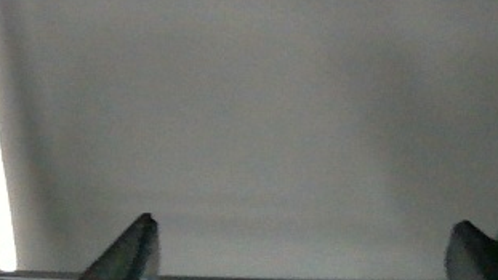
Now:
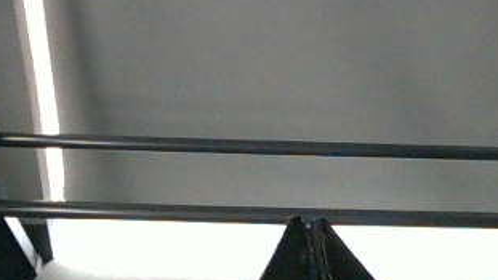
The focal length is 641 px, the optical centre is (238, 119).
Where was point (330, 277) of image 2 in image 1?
on the gripper
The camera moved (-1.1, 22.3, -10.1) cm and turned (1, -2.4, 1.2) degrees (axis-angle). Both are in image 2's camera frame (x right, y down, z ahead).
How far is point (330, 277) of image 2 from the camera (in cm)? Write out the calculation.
In image 1: it moves with the camera, so can't triangulate
Estimated depth: about 8.3 cm
